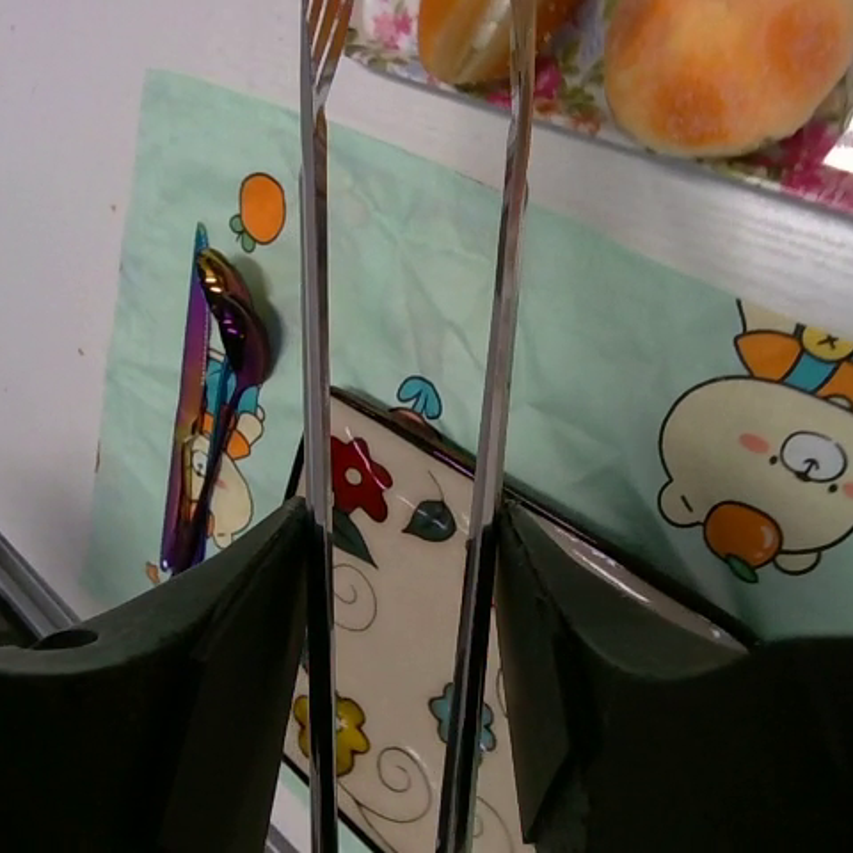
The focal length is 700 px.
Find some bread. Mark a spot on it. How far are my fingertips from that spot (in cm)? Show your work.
Where the fingertips would meet: at (404, 514), depth: about 14.9 cm
Bread: at (708, 79), depth: about 18.4 cm
Forward = object depth - fingertip depth = 18.4 - 14.9 = 3.5 cm
Right of the fingertips: about 7.9 cm
Down from the fingertips: about -11.2 cm
Straight-line distance = sqrt(forward^2 + right^2 + down^2) = sqrt(3.5^2 + 7.9^2 + (-11.2)^2) = 14.1 cm
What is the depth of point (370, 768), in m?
0.352
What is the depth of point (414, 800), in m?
0.338
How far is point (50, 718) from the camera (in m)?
0.048
